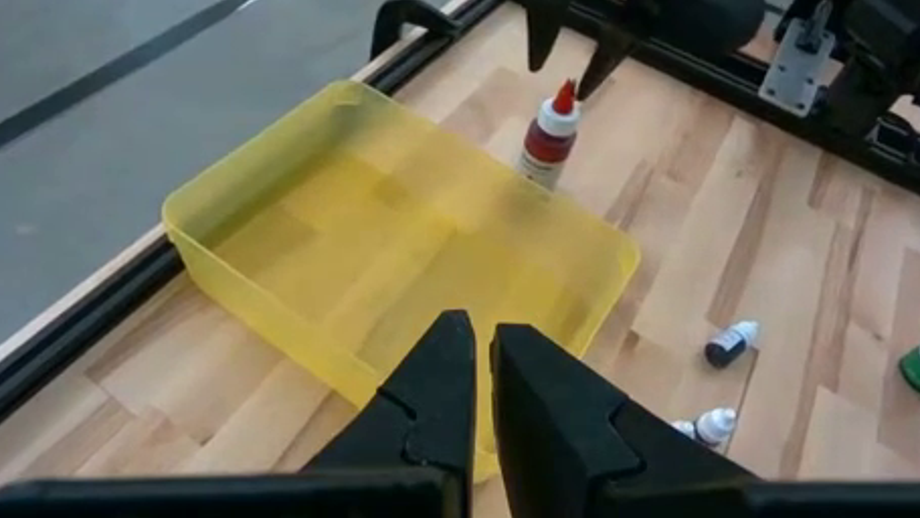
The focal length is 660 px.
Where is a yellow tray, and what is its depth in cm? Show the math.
Position in the image: (354, 225)
Edges: (312, 371), (464, 139)
Size in pixels = √((464 − 312)² + (371 − 139)²) = 277 px
True size ≈ 19.0 cm
Depth = focal length × true size ÷ size in pixels = 660 × 19.0 ÷ 277 = 45.3 cm
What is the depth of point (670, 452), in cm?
6.3
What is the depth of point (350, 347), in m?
0.424
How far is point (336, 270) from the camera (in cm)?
46.1
